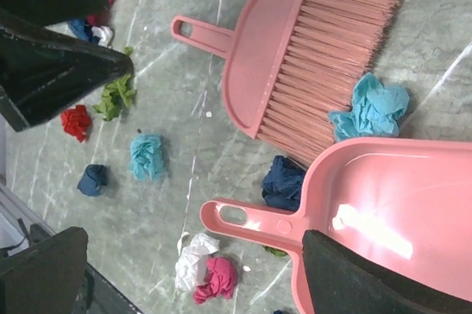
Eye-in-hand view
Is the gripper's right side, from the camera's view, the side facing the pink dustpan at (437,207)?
yes

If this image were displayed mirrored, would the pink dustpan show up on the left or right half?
left

